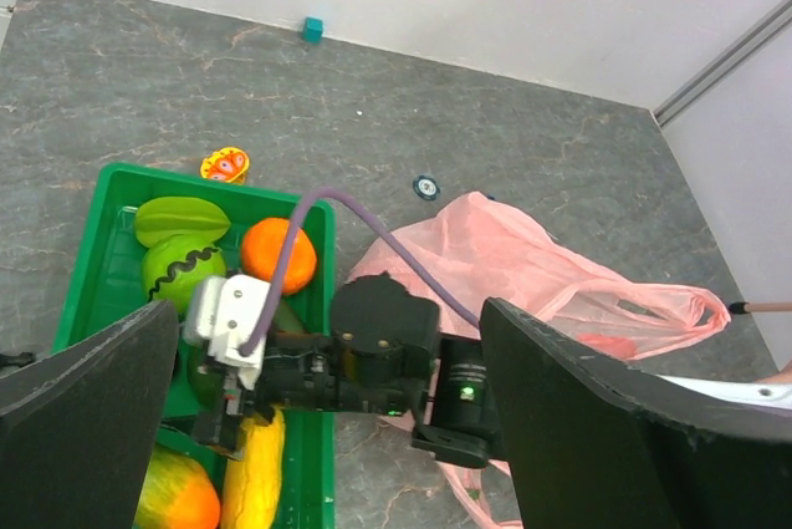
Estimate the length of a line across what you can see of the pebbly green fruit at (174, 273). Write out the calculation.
Physical size ≈ 7.5 cm
Opposite edges: (148, 299), (207, 242)
Apparent size = √((207 - 148)² + (299 - 242)²) = 82 px
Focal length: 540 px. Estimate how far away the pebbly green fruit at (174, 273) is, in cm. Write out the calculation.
Distance = focal length · physical size / apparent size = 540 · 7.5 / 82 = 49.4 cm
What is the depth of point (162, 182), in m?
0.558
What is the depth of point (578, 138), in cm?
92.6
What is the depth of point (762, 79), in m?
0.902
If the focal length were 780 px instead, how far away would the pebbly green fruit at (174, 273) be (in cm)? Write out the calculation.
Distance = focal length · physical size / apparent size = 780 · 7.5 / 82 = 71.3 cm
